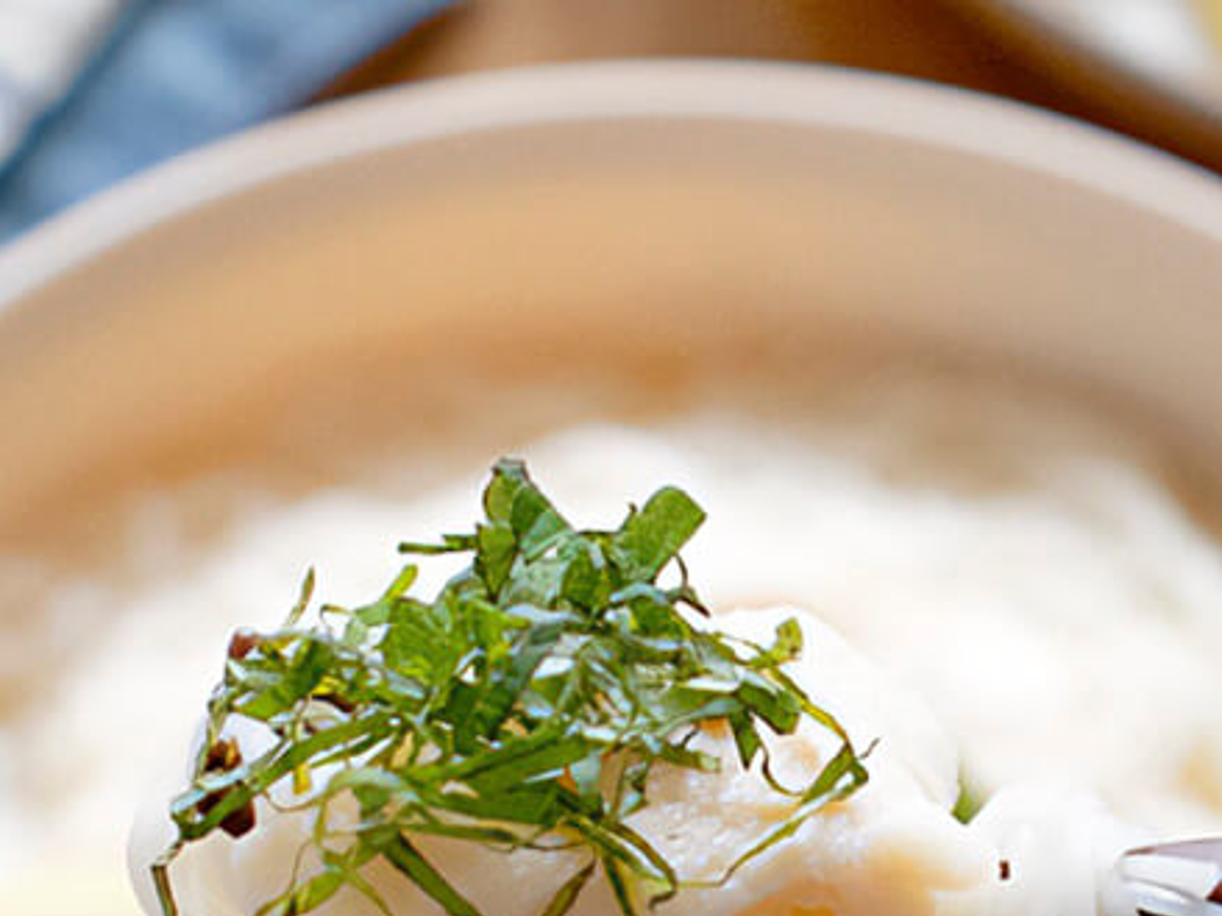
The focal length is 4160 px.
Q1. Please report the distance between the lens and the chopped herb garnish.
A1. 257 mm

